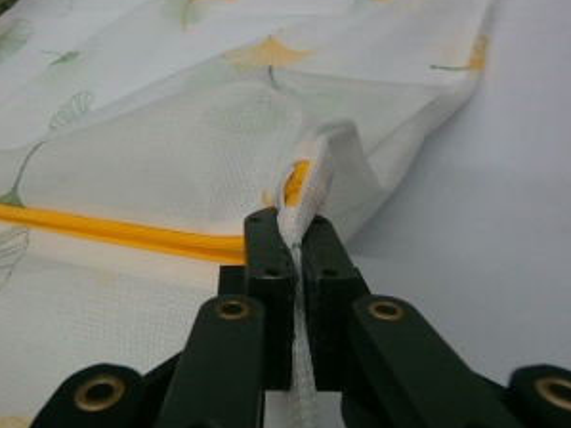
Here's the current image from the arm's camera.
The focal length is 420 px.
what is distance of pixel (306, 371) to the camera 7.9 cm
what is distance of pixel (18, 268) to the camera 17.2 cm
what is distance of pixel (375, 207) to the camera 16.9 cm
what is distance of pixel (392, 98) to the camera 19.9 cm
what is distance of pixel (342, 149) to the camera 12.8 cm
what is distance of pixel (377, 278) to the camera 15.3 cm
